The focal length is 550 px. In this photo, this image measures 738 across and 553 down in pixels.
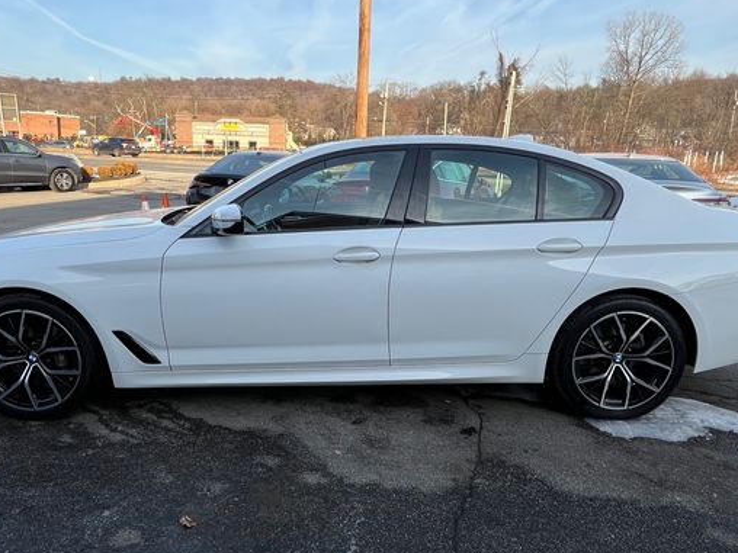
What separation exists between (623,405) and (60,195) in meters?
16.1

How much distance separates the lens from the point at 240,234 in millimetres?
3017

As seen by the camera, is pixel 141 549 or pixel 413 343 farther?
pixel 413 343

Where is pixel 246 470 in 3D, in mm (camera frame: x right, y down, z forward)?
(-624, 985, 2765)

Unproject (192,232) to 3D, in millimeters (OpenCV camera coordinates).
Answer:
(-990, -245, 3035)

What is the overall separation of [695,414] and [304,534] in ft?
8.54

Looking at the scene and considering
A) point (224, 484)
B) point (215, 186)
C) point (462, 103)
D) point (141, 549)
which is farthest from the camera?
point (462, 103)

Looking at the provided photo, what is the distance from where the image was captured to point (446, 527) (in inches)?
94.3

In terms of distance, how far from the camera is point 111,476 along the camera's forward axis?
2.69 m

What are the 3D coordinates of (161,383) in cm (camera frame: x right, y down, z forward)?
(-121, 62, 316)

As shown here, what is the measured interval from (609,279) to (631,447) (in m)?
0.94

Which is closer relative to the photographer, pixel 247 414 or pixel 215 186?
pixel 247 414

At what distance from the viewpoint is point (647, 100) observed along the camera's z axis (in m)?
48.3

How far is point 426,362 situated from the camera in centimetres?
319

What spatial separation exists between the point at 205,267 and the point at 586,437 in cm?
236

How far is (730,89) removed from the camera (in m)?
62.0

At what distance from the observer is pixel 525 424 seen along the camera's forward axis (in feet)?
10.8

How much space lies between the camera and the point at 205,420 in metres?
3.24

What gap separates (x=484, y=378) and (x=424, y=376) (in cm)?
36

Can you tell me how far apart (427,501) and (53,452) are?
199cm

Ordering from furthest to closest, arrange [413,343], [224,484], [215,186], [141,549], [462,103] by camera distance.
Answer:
1. [462,103]
2. [215,186]
3. [413,343]
4. [224,484]
5. [141,549]

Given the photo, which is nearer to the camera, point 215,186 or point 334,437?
point 334,437

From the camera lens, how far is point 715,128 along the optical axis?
194 ft
